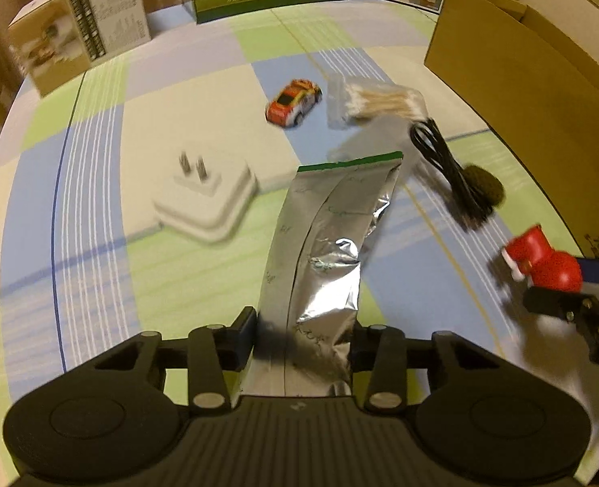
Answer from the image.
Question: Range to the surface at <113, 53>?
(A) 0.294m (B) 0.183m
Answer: A

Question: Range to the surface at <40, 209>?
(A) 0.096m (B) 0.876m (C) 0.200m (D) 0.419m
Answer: C

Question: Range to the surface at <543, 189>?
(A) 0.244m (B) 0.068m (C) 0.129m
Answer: A

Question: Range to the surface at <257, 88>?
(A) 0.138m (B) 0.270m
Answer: B

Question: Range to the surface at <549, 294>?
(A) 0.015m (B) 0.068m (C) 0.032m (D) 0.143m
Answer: D

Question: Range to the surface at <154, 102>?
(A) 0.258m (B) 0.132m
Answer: A

